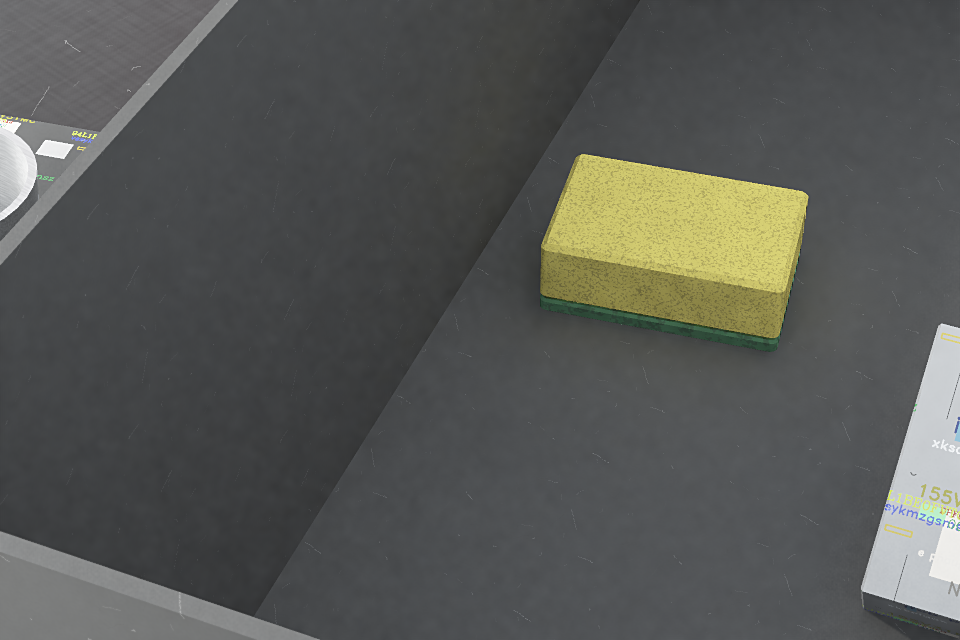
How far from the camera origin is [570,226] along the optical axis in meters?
0.713

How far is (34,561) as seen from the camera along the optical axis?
1.175 ft

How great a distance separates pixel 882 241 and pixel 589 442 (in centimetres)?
16.1

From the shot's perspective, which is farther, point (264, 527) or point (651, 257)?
point (651, 257)

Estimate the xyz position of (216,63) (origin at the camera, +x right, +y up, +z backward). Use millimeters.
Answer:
(-67, 66, -492)

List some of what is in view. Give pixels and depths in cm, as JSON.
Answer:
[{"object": "sponge", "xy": [673, 251], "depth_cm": 70.2}]

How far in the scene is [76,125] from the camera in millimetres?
817

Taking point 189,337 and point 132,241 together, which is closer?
point 132,241

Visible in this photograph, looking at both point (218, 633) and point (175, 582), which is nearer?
point (218, 633)

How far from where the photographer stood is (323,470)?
25.48 inches

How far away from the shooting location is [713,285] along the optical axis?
2.280 feet

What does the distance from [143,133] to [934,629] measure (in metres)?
0.306

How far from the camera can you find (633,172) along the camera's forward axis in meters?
0.736

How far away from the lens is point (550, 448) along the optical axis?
26.58 inches

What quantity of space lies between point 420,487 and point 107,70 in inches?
11.32

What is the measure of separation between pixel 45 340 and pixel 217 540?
145 millimetres

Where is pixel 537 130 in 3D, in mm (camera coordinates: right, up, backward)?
(23, 77, -780)

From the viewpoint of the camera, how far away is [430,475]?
66.6cm
